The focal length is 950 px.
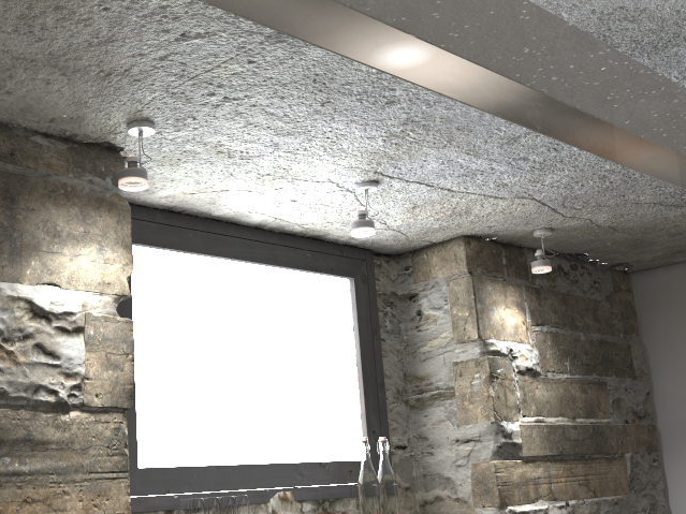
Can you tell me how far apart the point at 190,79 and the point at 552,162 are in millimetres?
1288

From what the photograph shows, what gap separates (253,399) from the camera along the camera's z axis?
128 inches

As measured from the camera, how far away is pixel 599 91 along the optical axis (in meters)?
1.21

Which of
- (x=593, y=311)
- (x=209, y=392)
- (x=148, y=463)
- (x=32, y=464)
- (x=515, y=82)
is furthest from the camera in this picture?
(x=593, y=311)

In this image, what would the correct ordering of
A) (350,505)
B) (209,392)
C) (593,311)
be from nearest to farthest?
(209,392), (350,505), (593,311)

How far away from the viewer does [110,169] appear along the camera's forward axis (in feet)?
8.29

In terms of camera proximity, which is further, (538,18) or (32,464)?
(32,464)

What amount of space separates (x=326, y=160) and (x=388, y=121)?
31 cm

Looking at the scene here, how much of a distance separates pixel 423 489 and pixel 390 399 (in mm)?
376

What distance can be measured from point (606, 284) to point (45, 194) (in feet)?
9.49

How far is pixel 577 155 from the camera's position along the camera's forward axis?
296 centimetres

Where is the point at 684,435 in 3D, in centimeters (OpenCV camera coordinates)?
(156, 82, 448)

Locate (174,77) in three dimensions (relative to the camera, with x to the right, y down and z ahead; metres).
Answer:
(-0.38, -0.41, 2.16)

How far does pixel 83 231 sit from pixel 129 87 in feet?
1.43

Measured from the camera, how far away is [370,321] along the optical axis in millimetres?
3761

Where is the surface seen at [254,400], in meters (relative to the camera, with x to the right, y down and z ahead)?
(-0.30, 0.50, 3.25)

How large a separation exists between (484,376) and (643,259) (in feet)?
4.08

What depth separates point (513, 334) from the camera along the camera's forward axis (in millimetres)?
3824

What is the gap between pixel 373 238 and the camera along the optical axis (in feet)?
12.2

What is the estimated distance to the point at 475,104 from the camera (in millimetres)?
1116

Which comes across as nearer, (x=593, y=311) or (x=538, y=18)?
(x=538, y=18)

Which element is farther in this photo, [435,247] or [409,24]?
[435,247]

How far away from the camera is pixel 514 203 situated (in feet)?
11.2
